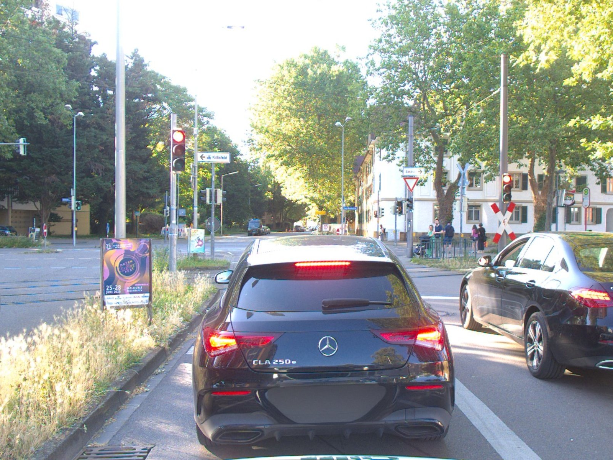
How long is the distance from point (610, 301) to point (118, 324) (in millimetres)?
5405

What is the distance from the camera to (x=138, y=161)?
60.7 meters

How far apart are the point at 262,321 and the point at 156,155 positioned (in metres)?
60.1

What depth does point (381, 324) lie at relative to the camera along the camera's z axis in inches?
144

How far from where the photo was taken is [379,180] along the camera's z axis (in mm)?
63446

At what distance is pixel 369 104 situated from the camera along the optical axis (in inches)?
1870

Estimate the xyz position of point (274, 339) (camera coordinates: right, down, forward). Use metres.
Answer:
(-0.19, 0.60, 3.58)

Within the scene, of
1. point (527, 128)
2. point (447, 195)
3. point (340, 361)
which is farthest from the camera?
point (447, 195)

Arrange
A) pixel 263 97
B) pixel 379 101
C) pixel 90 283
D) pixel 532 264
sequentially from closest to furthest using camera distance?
pixel 532 264
pixel 90 283
pixel 379 101
pixel 263 97

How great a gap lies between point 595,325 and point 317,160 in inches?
2310

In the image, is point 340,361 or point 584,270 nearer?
point 340,361

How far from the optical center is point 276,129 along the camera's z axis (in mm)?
64945

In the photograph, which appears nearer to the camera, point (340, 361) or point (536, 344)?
point (340, 361)

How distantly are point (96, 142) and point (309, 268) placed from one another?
179 feet

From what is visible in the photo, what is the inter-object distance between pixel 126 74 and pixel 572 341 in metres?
6.33

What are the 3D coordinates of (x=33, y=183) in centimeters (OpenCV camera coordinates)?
(-2381, -383, 5429)

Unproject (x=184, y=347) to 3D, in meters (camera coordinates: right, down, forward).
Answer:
(-1.61, 1.48, 8.21)

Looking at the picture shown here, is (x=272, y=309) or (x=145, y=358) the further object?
(x=145, y=358)

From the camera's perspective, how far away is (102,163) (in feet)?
187

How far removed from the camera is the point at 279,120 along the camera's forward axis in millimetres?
64889

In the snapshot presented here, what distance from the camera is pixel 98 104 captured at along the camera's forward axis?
59.8 meters

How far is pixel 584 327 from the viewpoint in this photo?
5.47 m

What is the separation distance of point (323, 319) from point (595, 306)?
3.04 meters
